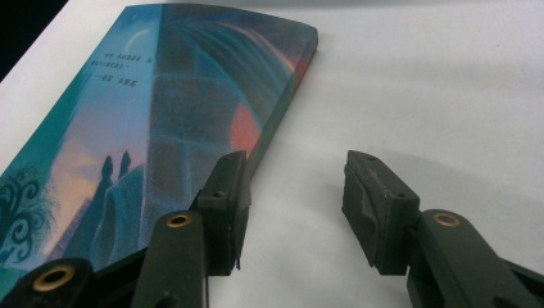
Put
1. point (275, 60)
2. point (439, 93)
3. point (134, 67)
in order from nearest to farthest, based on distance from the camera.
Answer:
1. point (439, 93)
2. point (275, 60)
3. point (134, 67)

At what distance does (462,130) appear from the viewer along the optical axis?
4.56 inches

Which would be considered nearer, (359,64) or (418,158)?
(418,158)

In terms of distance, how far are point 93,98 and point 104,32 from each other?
186 mm

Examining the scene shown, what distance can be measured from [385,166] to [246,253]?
0.249 feet

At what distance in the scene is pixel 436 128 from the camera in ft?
0.394

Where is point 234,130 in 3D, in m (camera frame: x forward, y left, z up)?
(0.137, 0.018, 0.012)

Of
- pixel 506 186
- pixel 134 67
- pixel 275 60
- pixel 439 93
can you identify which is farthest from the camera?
pixel 134 67

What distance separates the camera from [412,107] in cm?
12.9

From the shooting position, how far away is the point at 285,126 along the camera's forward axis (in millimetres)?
153

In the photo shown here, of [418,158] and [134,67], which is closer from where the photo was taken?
[418,158]

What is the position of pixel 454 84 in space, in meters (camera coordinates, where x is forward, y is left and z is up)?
(0.126, -0.083, 0.032)

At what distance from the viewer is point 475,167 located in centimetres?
10.8

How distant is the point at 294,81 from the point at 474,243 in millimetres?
113

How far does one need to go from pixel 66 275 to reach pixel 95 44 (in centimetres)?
33.7

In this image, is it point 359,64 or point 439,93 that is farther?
point 359,64

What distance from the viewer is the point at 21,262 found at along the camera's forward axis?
14.2 cm

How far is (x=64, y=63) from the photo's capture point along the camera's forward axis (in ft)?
1.057

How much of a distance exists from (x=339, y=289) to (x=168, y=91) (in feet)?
0.429

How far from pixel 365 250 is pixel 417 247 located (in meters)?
0.018

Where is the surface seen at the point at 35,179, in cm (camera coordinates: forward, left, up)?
(16.6, 14.2, -1.4)

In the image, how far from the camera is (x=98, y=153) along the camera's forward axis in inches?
6.06

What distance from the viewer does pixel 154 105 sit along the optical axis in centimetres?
15.4
